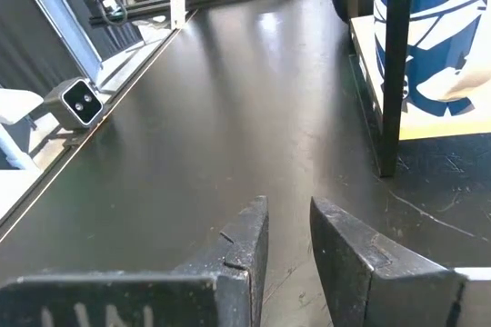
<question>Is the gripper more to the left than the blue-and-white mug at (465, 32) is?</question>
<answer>yes</answer>
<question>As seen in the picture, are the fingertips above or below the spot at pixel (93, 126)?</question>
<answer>below</answer>
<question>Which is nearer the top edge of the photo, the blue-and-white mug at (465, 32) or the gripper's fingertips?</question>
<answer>the blue-and-white mug at (465, 32)</answer>
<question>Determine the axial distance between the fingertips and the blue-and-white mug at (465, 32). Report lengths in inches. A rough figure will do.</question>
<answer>2</answer>
